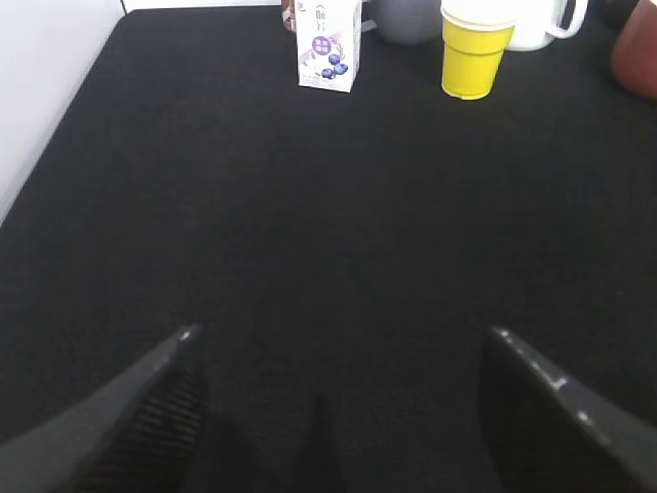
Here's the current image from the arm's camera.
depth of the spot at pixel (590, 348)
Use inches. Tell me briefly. Depth: 12 inches.
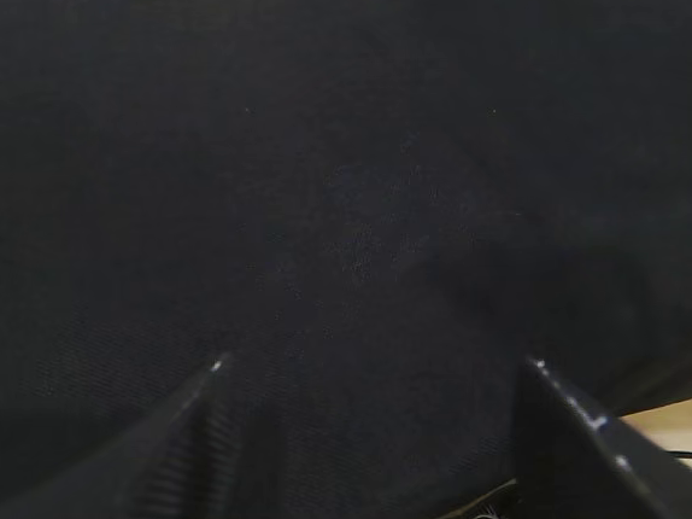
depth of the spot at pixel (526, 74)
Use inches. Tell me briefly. Depth: 15 inches.
